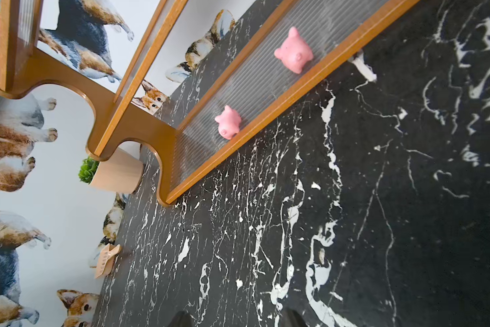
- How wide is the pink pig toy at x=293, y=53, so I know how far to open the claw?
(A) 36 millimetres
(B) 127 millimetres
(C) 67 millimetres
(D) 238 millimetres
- A
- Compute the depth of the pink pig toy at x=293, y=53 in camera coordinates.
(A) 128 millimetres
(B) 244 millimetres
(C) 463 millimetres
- B
